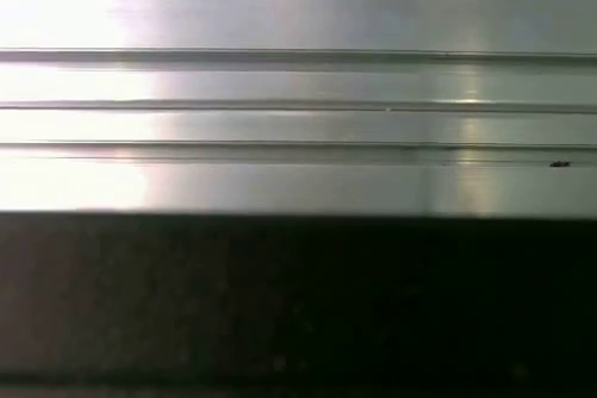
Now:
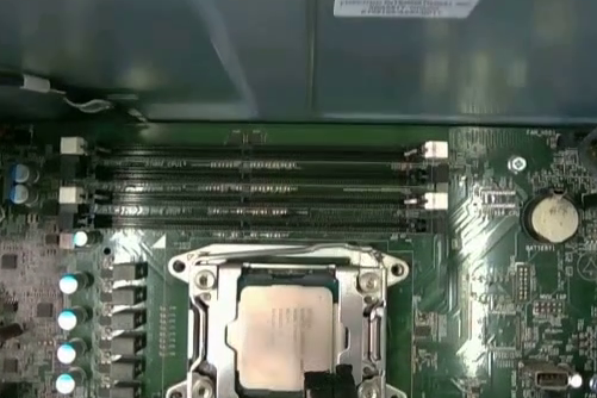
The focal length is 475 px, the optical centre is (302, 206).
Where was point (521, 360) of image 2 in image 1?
out of view
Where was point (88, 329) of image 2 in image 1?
out of view
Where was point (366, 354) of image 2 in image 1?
out of view
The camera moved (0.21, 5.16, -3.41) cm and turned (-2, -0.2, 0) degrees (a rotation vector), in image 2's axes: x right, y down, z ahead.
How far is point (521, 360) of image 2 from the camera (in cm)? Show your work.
Match in image 1: out of view, so can't triangulate
Estimated depth ≈ 20.2 cm
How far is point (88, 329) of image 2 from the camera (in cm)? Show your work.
Match in image 1: out of view, so can't triangulate
Estimated depth ≈ 20.3 cm
